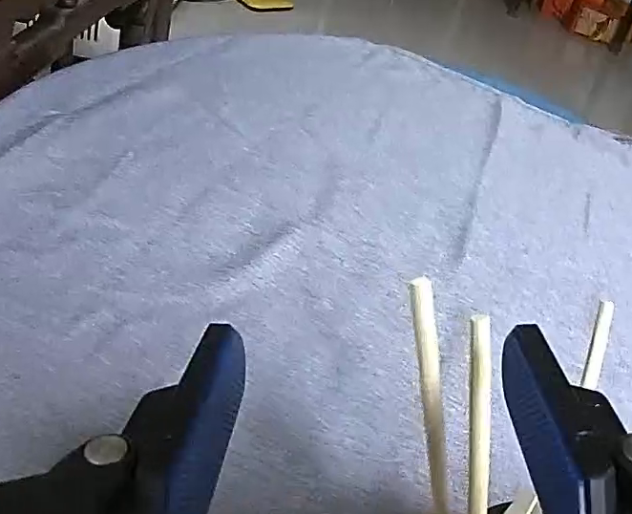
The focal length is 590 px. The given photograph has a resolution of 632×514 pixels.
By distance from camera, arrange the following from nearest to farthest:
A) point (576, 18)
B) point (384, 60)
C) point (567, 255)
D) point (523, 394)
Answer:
1. point (523, 394)
2. point (567, 255)
3. point (384, 60)
4. point (576, 18)

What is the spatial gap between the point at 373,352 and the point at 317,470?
0.09m

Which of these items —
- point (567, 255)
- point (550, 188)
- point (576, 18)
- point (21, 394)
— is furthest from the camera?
point (576, 18)

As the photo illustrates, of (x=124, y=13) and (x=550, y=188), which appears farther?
(x=124, y=13)

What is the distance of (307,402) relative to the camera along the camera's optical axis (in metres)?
0.31

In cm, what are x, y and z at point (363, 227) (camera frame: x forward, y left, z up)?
(43.1, -3.5, 2.1)

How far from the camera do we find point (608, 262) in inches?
18.58

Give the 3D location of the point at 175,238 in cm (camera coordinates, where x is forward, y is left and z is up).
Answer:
(37.6, 9.2, 1.1)

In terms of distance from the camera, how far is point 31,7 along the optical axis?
460mm

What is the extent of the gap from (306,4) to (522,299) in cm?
259.1

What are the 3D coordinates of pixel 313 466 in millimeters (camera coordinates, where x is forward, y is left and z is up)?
(279, 3, -104)

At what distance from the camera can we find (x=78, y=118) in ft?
1.47

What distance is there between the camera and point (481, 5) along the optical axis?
3507mm

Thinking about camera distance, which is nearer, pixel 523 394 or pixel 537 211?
pixel 523 394

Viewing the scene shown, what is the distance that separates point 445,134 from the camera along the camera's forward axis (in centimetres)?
57.5

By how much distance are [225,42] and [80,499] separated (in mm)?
616

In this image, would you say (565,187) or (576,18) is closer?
(565,187)

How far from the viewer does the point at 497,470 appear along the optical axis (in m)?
0.30

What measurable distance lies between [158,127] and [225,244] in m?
0.14

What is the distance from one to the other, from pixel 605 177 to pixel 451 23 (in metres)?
2.74

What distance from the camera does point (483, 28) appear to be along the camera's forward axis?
3111 millimetres

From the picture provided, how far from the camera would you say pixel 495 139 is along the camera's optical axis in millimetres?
598

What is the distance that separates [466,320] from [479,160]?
0.749ft
